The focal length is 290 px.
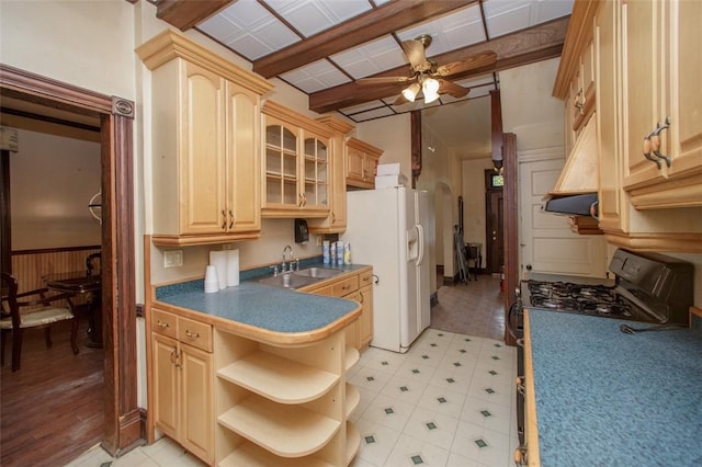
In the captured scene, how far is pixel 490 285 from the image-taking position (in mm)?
6125

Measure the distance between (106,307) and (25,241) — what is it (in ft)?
12.2

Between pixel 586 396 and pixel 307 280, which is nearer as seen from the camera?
pixel 586 396

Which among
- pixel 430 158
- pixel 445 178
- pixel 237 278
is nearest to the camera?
pixel 237 278

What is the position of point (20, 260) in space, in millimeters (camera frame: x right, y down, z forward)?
(-4495, 365, 3963)

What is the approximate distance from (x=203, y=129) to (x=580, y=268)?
153 inches

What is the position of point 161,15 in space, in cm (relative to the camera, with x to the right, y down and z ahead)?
(-125, -143, 192)

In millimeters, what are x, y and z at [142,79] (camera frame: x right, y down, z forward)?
(-1335, -985, 1863)

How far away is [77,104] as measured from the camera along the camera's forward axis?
167 centimetres

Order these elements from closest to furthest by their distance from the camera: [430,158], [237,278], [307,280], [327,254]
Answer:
[237,278] < [307,280] < [327,254] < [430,158]

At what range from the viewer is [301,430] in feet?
4.87

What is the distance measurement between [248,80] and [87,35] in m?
0.89

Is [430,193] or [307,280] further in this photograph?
[430,193]

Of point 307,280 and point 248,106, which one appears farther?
point 307,280

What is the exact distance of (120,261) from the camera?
179 cm

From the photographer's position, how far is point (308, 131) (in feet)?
9.27

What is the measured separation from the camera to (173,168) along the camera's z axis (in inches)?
68.8

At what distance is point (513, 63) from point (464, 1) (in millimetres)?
973

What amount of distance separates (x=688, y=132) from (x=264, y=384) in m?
1.75

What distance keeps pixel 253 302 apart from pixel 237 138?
1.13m

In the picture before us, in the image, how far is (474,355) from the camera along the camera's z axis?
9.86 ft

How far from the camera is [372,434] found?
6.29ft

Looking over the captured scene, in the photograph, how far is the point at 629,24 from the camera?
0.95m
